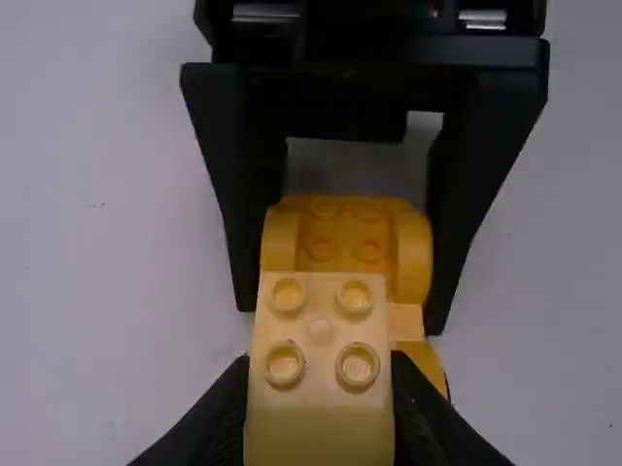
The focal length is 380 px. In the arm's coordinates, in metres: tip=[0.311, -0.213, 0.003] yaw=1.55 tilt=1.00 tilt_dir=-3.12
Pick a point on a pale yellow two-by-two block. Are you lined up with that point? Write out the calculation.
Pale yellow two-by-two block: at (321, 325)
Where the gripper would land if lowered vertically: (321, 374)
Gap right in the image: about 0.001 m
Gap up in the image: about 0.008 m
Image right, in the arm's axes = (cos(yaw), sin(yaw)) = (cos(1.55), sin(1.55)) = (0.021, 1.000)
Image up, in the arm's axes = (-sin(yaw), cos(yaw)) = (-1.000, 0.021)
Move = gap right * image right + gap up * image up = 0.001 * (0.021, 1.000) + 0.008 * (-1.000, 0.021) = (-0.008, 0.001) m
Goal = tip + move = (0.311, -0.213) + (-0.008, 0.001) = (0.303, -0.212) m
Distance to move = sqrt((-0.008)^2 + 0.001^2) = 0.008 m
Lined up (within 0.02 m)? 0.008 < 0.02, so yes
